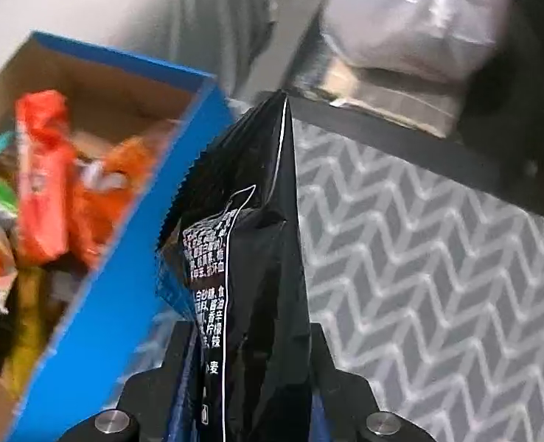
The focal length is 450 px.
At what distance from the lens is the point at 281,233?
0.101m

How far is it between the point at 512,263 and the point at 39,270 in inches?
14.75

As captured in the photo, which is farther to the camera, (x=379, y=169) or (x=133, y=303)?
(x=379, y=169)

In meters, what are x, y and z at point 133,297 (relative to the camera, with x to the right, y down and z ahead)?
(-0.096, 0.054, 0.304)

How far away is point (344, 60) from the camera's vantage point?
2.045 feet

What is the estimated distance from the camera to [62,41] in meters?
0.346

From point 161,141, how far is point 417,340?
0.233m

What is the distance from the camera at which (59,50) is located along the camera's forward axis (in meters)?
0.364

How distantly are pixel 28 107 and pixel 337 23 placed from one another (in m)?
0.455

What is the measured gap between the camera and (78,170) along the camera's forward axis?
0.296 meters

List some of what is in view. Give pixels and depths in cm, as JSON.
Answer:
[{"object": "chevron-patterned worktop", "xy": [523, 322], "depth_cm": 29.7}, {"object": "slick black pouch", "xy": [259, 337], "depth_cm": 9.4}]

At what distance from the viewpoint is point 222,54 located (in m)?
1.187

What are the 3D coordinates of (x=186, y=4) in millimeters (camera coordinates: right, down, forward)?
(-202, -527, 1000)

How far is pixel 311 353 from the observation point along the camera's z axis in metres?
0.097

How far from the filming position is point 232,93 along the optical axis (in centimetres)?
128.4

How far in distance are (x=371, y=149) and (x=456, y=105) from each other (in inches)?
11.91

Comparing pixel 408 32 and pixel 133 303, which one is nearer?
pixel 133 303

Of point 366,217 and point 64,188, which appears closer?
point 64,188
